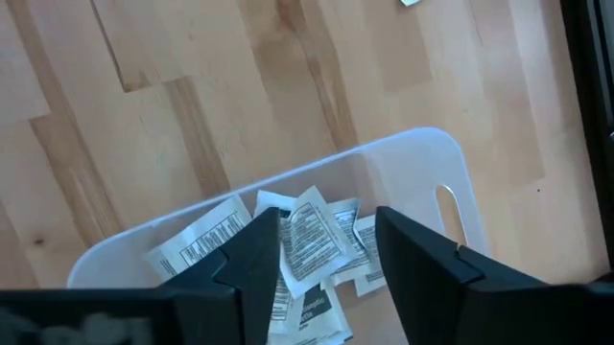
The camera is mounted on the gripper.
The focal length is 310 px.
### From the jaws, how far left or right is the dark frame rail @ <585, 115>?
right by 24.3 cm

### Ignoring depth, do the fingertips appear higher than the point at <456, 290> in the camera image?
yes

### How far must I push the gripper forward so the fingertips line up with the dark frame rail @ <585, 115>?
roughly 18.5 cm

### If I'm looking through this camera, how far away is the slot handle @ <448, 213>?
roughly 25.6 cm

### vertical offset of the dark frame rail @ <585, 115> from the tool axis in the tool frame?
up by 0.4 cm

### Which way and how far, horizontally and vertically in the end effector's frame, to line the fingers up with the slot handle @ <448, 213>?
right by 10.7 cm, then down by 6.7 cm

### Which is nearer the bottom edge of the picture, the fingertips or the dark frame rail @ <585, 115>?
the fingertips

